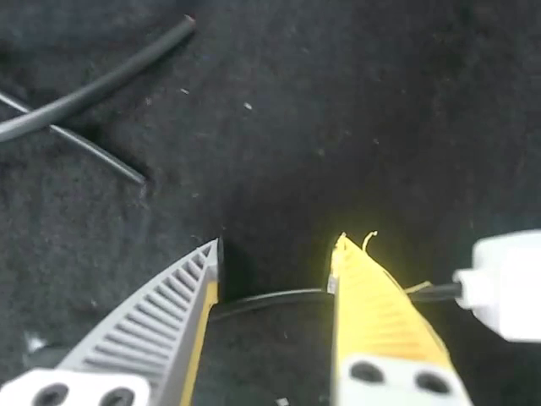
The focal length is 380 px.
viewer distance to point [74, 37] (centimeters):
11
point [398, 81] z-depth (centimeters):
12
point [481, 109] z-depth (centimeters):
12
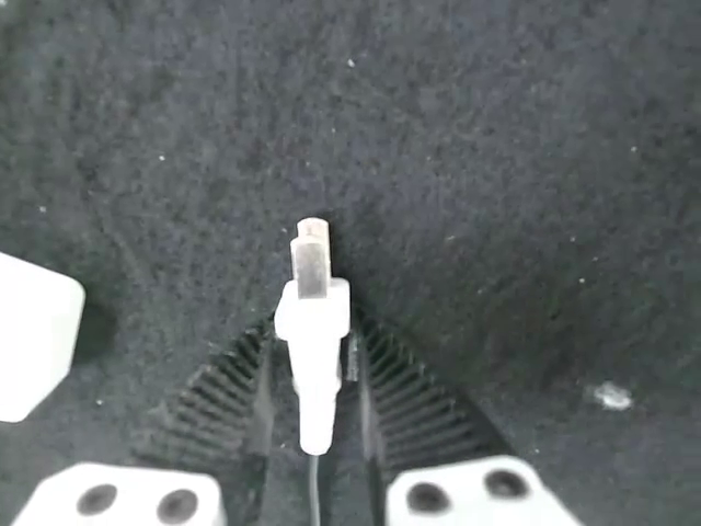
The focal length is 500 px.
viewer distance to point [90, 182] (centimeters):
11
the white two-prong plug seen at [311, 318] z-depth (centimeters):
10
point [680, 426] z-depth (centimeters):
13
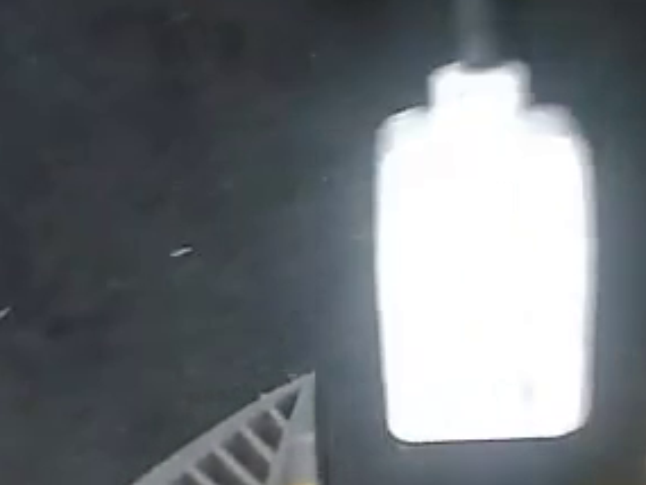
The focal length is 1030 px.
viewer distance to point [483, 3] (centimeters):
15
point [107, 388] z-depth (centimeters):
18
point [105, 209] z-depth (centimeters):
17
